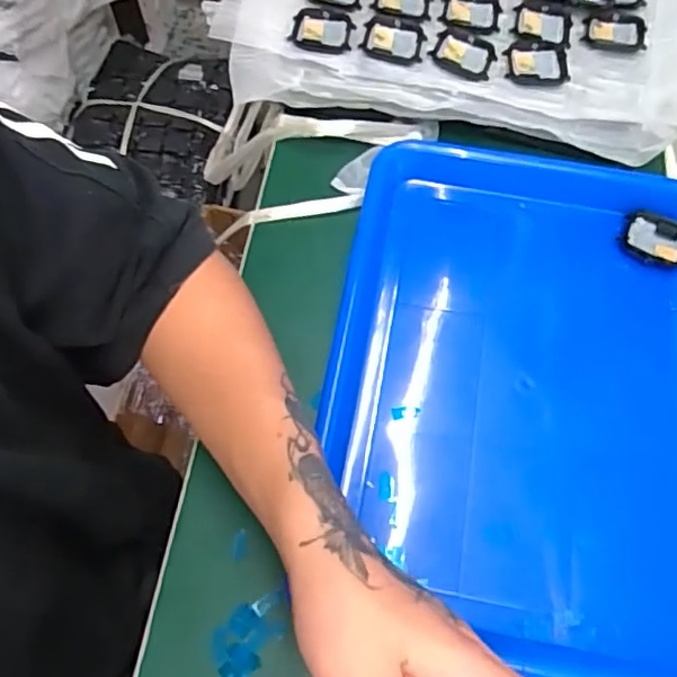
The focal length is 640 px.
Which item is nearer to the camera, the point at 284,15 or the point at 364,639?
the point at 364,639

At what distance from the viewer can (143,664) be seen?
0.345 metres

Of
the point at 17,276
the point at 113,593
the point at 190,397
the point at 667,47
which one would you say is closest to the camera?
the point at 17,276

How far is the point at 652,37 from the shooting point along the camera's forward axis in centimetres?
48.9

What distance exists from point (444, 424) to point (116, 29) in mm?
1267

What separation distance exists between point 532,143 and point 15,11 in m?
0.930

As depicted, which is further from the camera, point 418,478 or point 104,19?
point 104,19

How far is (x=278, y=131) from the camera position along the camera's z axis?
49.1cm

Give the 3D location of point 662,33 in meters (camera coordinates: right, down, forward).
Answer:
(0.250, -0.235, 0.492)

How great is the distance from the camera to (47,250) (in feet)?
1.000

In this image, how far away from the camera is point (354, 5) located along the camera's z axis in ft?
1.659

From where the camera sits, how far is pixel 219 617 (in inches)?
13.90

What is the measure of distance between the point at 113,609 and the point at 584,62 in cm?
52.8

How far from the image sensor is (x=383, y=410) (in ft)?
1.324

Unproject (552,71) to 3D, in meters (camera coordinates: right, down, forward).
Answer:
(0.160, -0.200, 0.476)

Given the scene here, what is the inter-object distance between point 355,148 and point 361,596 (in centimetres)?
34.4

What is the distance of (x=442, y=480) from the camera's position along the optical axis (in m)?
0.387

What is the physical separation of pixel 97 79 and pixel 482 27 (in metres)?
0.912

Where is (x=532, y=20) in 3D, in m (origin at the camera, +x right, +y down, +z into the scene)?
(0.151, -0.248, 0.497)

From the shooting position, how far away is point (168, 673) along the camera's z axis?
0.343m

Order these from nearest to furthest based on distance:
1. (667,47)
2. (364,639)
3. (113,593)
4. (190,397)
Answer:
1. (364,639)
2. (190,397)
3. (113,593)
4. (667,47)

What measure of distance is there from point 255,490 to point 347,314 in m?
0.173

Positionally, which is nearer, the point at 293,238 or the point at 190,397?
the point at 190,397
